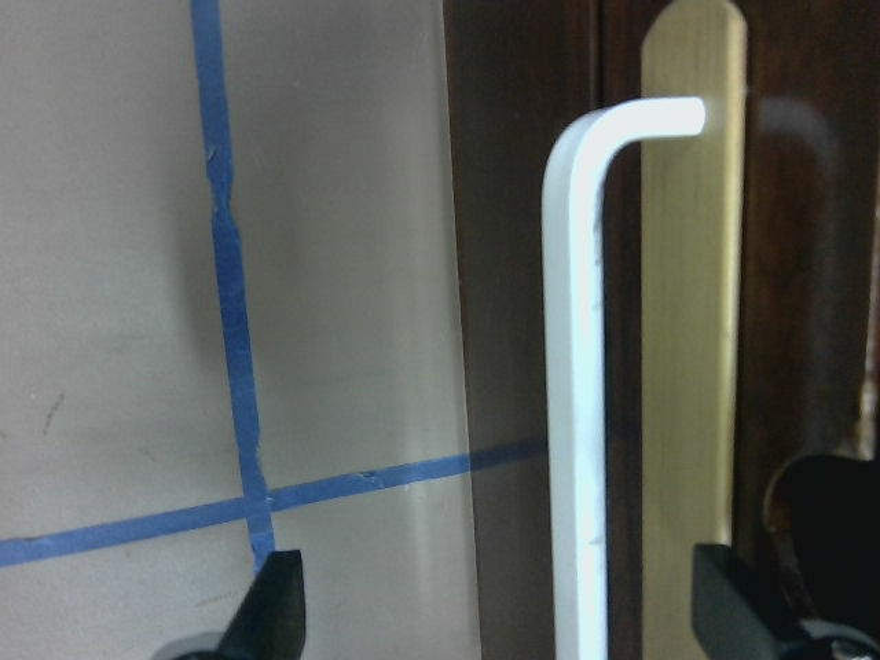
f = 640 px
finger alignment to the brassy plate located at (x=693, y=344) (m) ... 0.043 to the right and 0.057 up
Tool tip up/down in camera frame to the shut drawer located at (x=810, y=206) ... up
sideways alignment to the shut drawer located at (x=810, y=206) (m) ... 0.054 to the right
